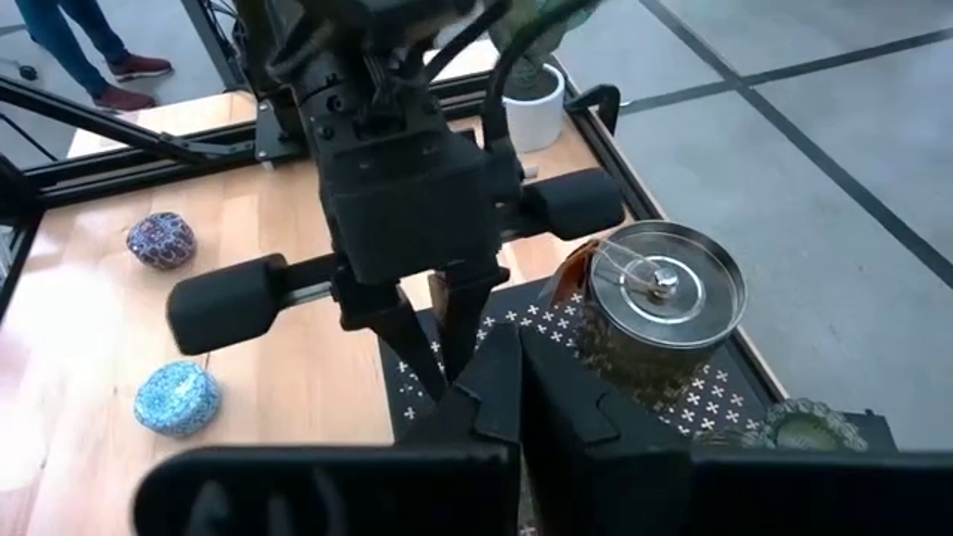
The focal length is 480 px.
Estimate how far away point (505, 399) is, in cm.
7.1
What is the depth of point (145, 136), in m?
0.589
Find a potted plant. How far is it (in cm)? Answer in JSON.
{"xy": [533, 91], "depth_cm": 59.4}
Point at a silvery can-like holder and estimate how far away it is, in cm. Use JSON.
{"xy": [666, 295], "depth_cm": 23.9}
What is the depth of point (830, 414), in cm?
19.7
